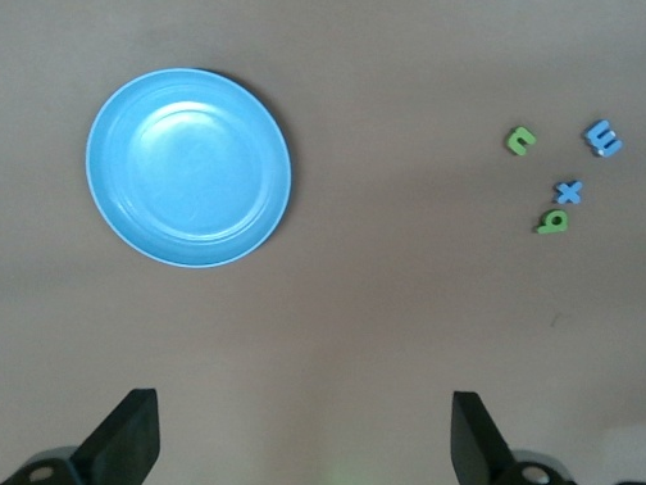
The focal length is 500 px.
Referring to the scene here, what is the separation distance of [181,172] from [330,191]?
0.154 meters

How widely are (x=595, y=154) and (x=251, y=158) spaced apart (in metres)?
0.362

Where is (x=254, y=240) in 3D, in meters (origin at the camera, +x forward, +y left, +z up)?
(0.518, 0.071, 0.002)

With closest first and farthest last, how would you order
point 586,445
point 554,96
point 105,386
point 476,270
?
1. point 554,96
2. point 476,270
3. point 105,386
4. point 586,445

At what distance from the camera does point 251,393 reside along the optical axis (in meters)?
0.611

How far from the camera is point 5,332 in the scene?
57.8 cm

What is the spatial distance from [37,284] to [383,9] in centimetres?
46.9

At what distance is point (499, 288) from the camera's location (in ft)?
1.859

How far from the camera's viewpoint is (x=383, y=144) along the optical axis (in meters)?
0.508

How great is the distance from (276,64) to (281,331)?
294 mm

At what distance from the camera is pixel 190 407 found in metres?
0.617

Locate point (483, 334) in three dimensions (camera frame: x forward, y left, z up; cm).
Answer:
(58.7, -19.1, -10.9)

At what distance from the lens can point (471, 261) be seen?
0.554 meters

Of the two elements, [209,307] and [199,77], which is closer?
[199,77]

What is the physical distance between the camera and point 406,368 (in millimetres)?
602

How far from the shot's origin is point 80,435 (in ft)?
2.069

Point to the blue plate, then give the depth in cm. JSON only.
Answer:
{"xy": [187, 166], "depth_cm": 50.8}

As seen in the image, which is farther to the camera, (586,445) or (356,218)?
(586,445)
